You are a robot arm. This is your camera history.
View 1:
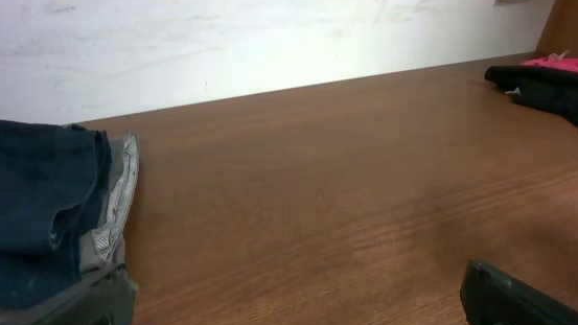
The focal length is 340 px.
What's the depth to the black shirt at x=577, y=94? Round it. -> It's 22 in away.
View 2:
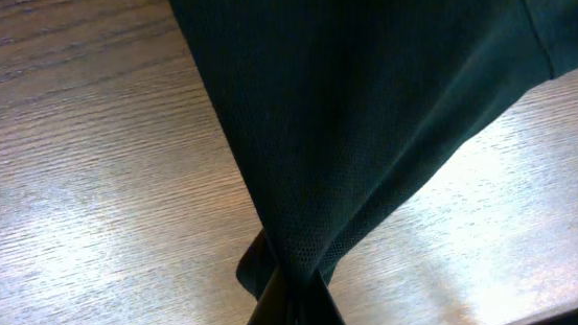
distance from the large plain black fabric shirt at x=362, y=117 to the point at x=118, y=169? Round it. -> Looks like 4 in.
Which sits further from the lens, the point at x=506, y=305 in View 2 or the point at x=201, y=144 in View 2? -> The point at x=506, y=305 in View 2 is deeper.
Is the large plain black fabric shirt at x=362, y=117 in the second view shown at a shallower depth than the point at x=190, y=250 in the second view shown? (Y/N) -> Y
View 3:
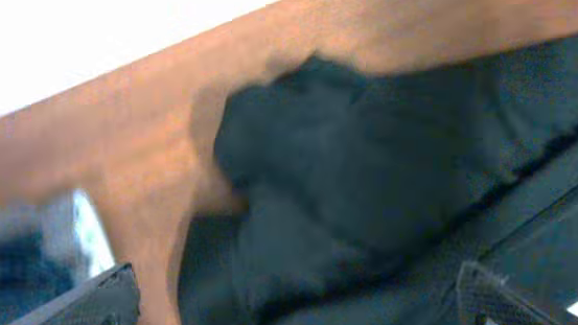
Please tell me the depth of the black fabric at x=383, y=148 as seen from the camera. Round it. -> The camera is 14 in from the black fabric at x=383, y=148.
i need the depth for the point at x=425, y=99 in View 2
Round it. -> It's about 6 in away.
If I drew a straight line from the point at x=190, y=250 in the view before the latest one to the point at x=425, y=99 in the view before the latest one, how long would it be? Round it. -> 6 in or so.
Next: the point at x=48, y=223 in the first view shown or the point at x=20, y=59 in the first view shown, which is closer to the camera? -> The closer one is the point at x=48, y=223 in the first view shown.
